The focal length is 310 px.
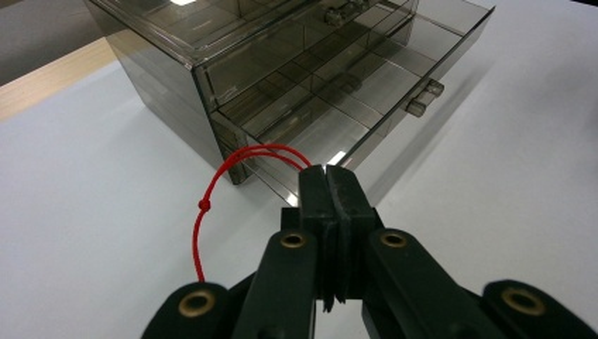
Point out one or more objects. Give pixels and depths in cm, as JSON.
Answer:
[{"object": "drawer box", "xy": [296, 64], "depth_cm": 21.1}]

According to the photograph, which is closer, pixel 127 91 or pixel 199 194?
pixel 199 194

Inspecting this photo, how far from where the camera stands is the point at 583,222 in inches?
8.18

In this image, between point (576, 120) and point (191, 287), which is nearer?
point (191, 287)

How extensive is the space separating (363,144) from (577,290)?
0.518 ft

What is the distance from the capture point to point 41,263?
0.20 m

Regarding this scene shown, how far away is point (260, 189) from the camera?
0.23m

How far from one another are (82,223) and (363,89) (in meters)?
0.25

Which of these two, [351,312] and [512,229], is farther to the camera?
[512,229]

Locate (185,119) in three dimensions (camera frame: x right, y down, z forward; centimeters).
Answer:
(-7.7, -3.4, 20.8)

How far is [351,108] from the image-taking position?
0.28 m

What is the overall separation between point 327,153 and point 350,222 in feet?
0.57

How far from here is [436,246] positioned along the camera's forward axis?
20.1 centimetres

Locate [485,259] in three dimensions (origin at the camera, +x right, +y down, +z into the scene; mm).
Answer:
(120, 57, 196)

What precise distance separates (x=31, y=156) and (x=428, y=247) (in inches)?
12.58

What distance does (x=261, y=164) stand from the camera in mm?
184

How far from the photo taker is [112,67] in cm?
32.3

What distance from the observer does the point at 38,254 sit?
0.671 ft
